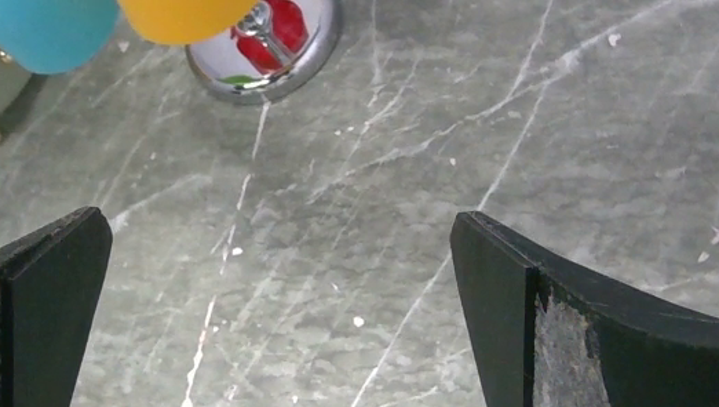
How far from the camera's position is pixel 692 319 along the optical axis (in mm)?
88

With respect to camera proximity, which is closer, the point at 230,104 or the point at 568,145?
the point at 568,145

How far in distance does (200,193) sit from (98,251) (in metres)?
0.355

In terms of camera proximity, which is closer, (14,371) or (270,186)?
(14,371)

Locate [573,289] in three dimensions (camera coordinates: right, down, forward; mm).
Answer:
(32, 13, 95)

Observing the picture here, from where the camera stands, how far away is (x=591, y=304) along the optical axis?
0.089 m

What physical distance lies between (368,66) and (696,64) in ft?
0.743

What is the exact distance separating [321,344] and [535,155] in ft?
0.644

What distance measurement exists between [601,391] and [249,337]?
0.383 meters

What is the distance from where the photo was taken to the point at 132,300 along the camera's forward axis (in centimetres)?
47.8

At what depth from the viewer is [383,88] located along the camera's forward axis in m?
0.469

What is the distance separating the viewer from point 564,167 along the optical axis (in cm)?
41.3

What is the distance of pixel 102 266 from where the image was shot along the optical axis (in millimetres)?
146

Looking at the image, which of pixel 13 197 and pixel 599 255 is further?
pixel 13 197

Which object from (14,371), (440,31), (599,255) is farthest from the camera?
(440,31)

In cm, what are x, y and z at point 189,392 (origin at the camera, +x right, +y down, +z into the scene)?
(-12.6, 13.8, 44.2)

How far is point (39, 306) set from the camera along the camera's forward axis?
4.24 inches

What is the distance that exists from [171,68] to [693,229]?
1.418ft

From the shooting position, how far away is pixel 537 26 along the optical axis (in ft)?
1.469

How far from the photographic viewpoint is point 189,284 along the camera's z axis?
467 mm

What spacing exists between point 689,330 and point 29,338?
103 millimetres

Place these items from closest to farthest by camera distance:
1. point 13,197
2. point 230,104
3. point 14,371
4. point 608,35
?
point 14,371 → point 608,35 → point 230,104 → point 13,197

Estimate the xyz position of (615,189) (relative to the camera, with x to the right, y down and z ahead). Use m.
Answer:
(0.163, -0.010, 0.400)
